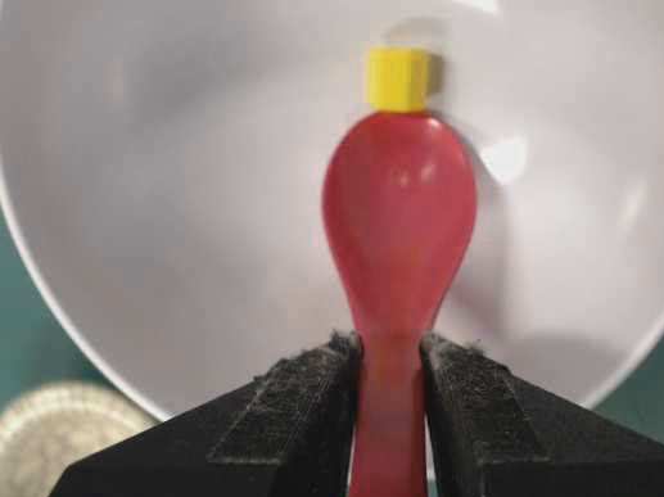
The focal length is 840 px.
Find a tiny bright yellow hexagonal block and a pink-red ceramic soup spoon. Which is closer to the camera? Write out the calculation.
Tiny bright yellow hexagonal block: at (397, 77), depth ≈ 21.1 cm
Pink-red ceramic soup spoon: at (400, 245), depth ≈ 18.5 cm
Depths: 18.5 < 21.1
Closer: pink-red ceramic soup spoon
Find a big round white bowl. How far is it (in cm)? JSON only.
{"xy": [156, 168], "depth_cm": 20.8}
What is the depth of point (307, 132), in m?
0.22
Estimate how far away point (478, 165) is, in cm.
21.9
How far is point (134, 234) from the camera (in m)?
0.20
